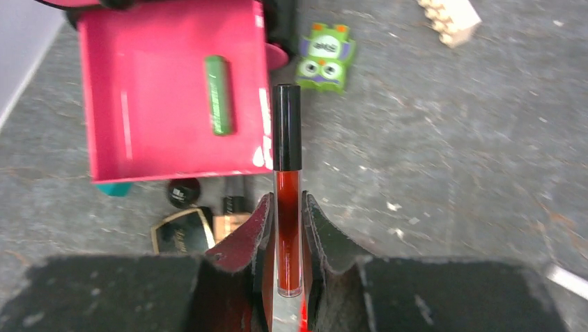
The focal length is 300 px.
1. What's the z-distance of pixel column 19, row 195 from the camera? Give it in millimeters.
381 mm
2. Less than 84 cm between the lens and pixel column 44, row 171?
yes
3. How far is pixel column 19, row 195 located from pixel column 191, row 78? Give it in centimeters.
30.2 cm
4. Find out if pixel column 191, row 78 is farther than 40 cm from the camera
no
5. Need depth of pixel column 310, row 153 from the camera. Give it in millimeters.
311 mm
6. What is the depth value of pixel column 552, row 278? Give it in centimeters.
24.4 cm
